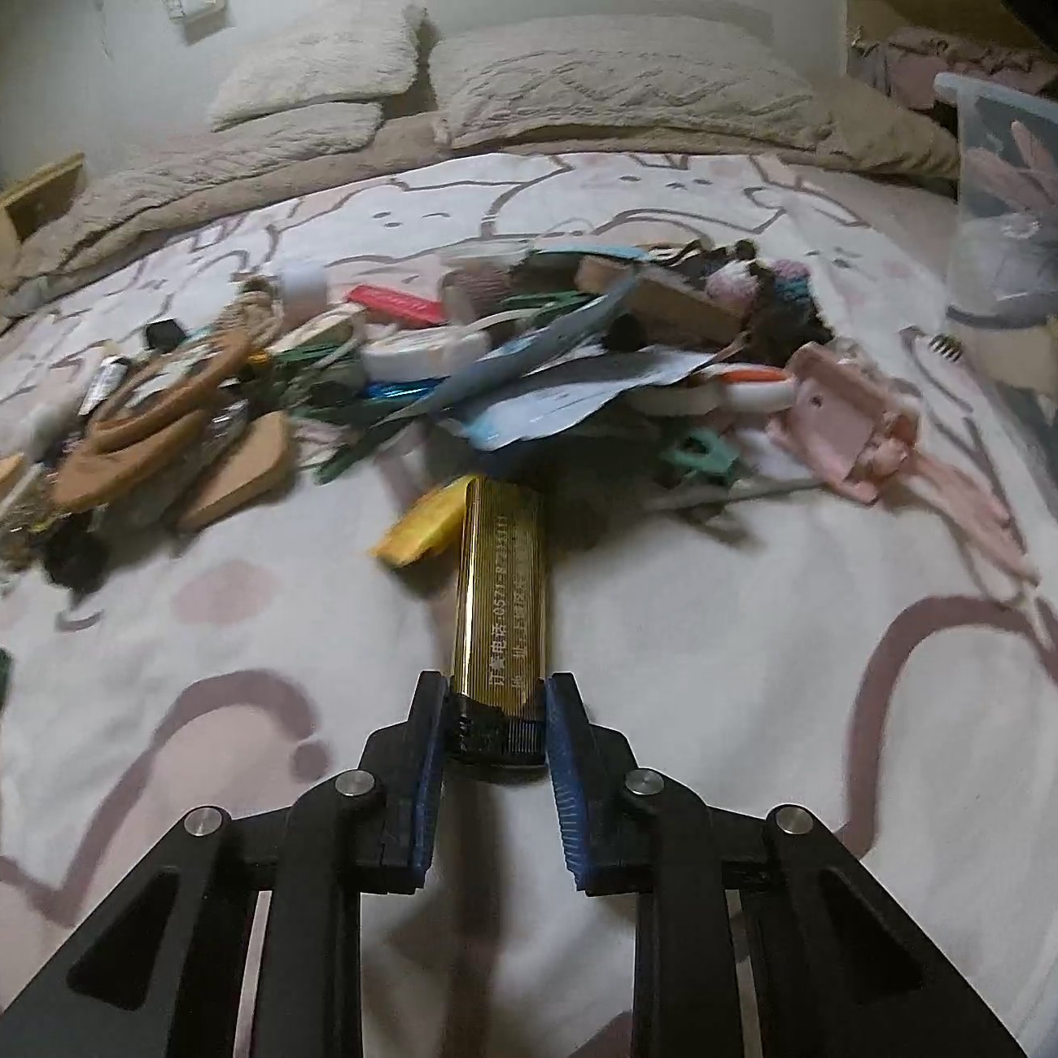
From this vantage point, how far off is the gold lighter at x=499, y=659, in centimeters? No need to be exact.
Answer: 12 centimeters
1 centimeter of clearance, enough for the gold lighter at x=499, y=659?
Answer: no
